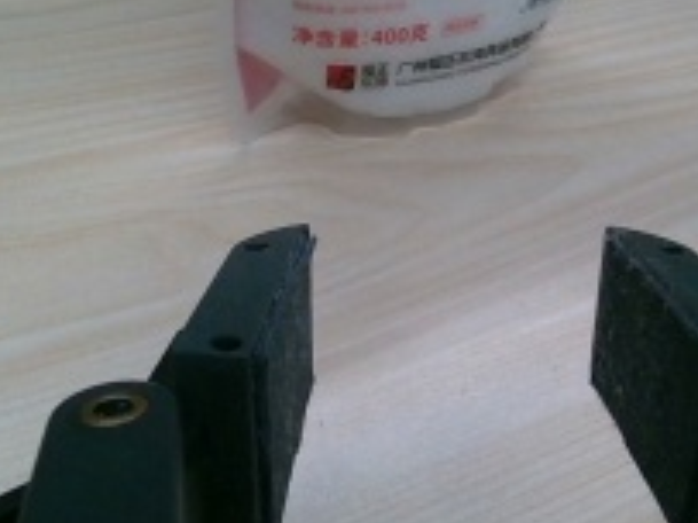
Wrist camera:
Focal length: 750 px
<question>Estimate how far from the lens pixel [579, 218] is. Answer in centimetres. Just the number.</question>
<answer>21.6</answer>
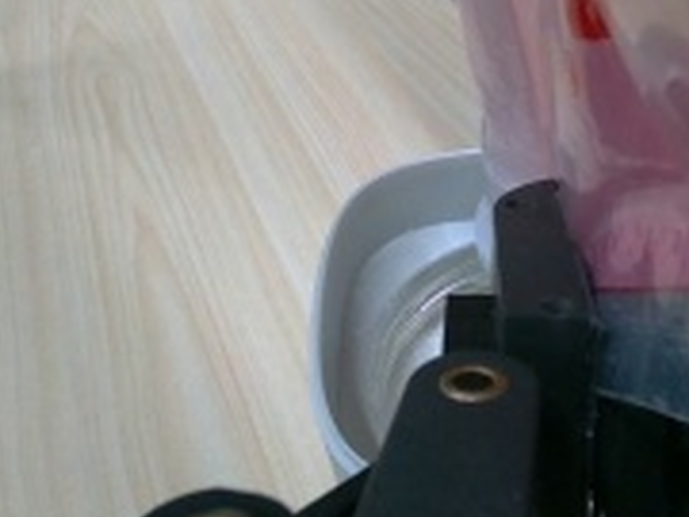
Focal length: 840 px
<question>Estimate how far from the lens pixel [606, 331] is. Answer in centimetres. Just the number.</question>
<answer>8.1</answer>
